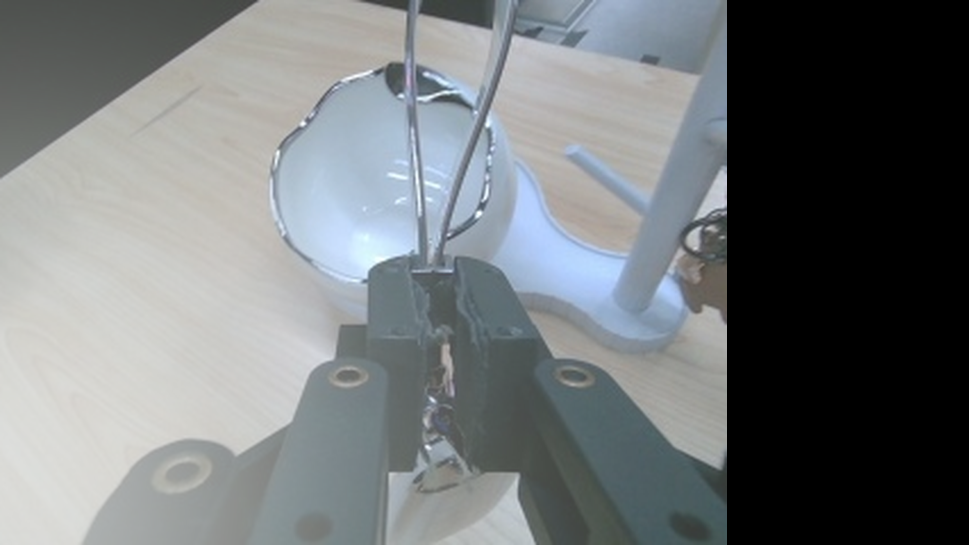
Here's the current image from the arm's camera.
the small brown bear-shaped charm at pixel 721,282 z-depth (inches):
8.7
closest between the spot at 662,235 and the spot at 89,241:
spot at 662,235
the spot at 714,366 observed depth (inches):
9.9
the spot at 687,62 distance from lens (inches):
56.2
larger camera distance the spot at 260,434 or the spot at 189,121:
spot at 189,121
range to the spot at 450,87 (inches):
9.4
